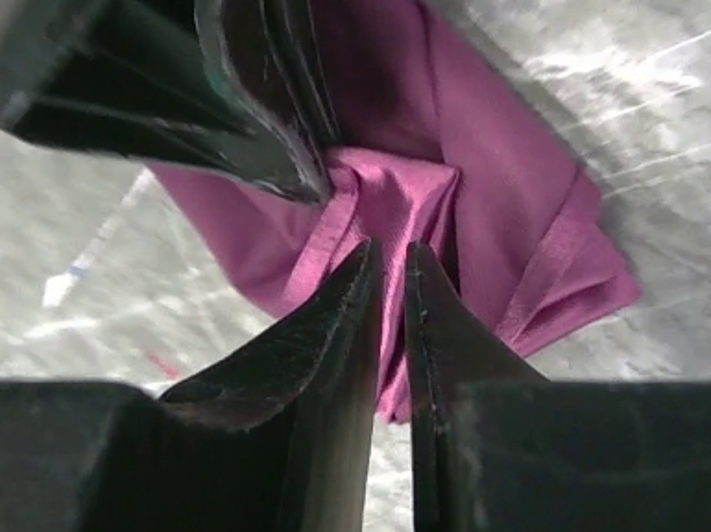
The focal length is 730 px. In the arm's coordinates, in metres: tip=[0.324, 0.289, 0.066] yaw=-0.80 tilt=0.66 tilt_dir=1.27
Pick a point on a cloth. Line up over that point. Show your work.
Cloth: at (449, 165)
Where the gripper would land: (443, 207)
Error right in the image ≈ -0.001 m
Error up in the image ≈ 0.009 m
Image right, in the arm's axes = (cos(yaw), sin(yaw)) = (cos(-0.80), sin(-0.80)) = (0.697, -0.717)
Image up, in the arm's axes = (-sin(yaw), cos(yaw)) = (0.717, 0.697)
Move = error right * image right + error up * image up = -0.001 * (0.697, -0.717) + 0.009 * (0.717, 0.697) = (0.006, 0.007) m
New position = tip + move = (0.324, 0.289) + (0.006, 0.007) = (0.330, 0.296) m
Distance to move = sqrt(0.006^2 + 0.007^2) = 0.009 m
Lined up before the move (within 0.02 m)? 0.009 < 0.02, so yes
